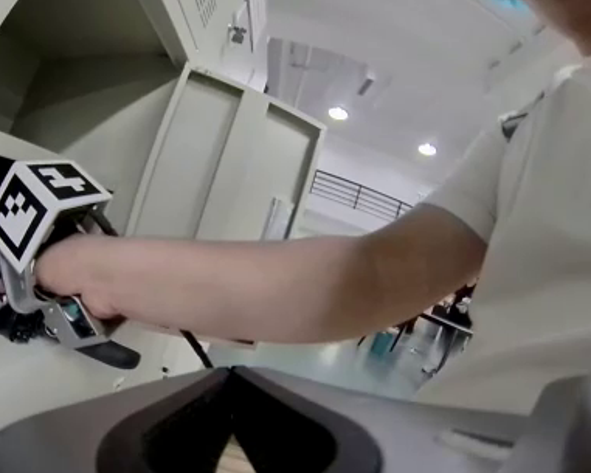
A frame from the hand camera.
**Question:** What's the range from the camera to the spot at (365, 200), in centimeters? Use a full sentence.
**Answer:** The spot at (365, 200) lies at roughly 686.8 cm from the camera.

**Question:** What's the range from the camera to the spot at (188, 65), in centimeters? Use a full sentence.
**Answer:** The spot at (188, 65) lies at roughly 28.8 cm from the camera.

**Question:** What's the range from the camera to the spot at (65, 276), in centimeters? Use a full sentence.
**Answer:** The spot at (65, 276) lies at roughly 12.3 cm from the camera.

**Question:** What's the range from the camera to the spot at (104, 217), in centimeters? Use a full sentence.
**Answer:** The spot at (104, 217) lies at roughly 16.2 cm from the camera.

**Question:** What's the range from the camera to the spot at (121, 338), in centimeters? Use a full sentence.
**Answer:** The spot at (121, 338) lies at roughly 30.8 cm from the camera.

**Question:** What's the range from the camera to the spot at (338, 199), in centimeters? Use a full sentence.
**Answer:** The spot at (338, 199) lies at roughly 671.2 cm from the camera.

